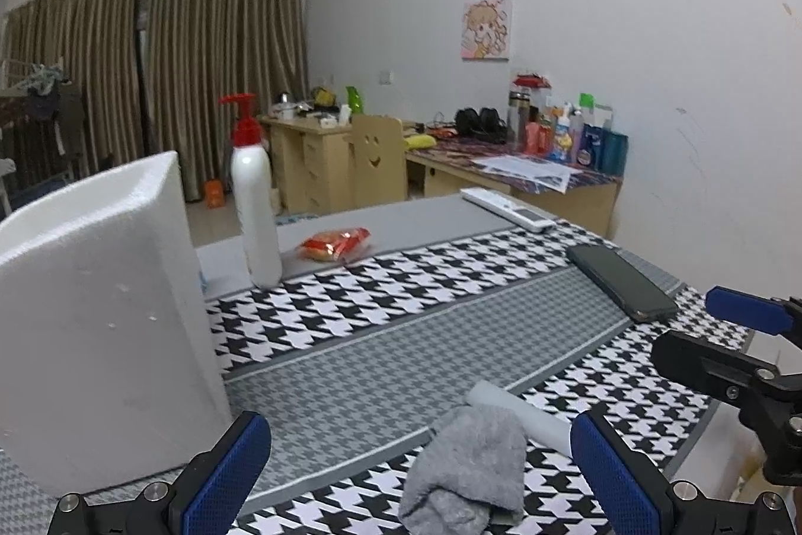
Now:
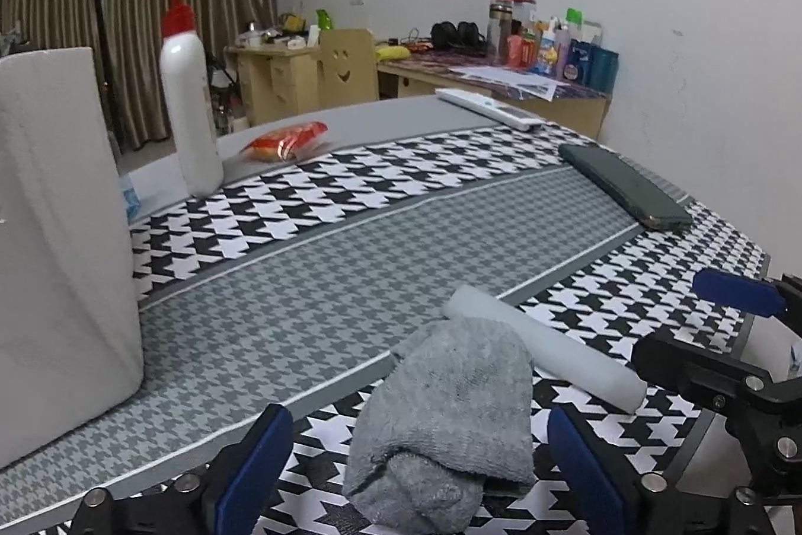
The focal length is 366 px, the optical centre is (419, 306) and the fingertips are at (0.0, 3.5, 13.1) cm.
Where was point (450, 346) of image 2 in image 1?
[469, 424]
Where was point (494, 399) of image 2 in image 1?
[498, 459]
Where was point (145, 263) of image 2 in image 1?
[222, 342]
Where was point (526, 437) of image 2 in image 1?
[520, 485]
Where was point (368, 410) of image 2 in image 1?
[417, 464]
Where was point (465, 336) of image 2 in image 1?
[480, 417]
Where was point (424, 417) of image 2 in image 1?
[453, 467]
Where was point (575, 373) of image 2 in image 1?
[560, 444]
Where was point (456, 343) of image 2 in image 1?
[474, 422]
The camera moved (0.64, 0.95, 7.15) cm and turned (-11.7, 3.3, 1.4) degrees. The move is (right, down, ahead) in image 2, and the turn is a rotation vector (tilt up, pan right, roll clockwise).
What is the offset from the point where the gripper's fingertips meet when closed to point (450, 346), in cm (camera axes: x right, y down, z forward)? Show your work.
Same point in image 1: (469, 424)
Lens distortion: small
Without the rotation = (469, 424) rotated by (11.7, -3.3, -1.4) degrees = (448, 344)
Shift in x = 448 - 450 = -2 px, too small to triangulate
Estimated depth ≈ 13.8 cm
Right of the camera = (x - centre x) × depth / focal length = (450 - 419) × 13.8 / 366 = 1.2 cm
Down from the camera = (y - centre y) × depth / focal length = (346 - 306) × 13.8 / 366 = 1.5 cm
Offset = (right, down, depth) - fingertips = (1.2, 1.5, 13.8) - (0.0, 3.5, 13.1) = (1.2, -2.0, 0.7) cm
Between the fingers? maybe
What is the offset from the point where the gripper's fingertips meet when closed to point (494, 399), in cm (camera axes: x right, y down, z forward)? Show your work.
Same point in image 1: (498, 459)
Lens distortion: too large to triangulate
Estimated depth ≈ 13.1 cm
Right of the camera = (x - centre x) × depth / focal length = (494 - 419) × 13.1 / 366 = 2.7 cm
Down from the camera = (y - centre y) × depth / focal length = (399 - 306) × 13.1 / 366 = 3.3 cm
Offset = (right, down, depth) - fingertips = (2.7, 3.3, 13.1) - (0.0, 3.5, 13.1) = (2.7, -0.2, 0.0) cm
Between the fingers? maybe
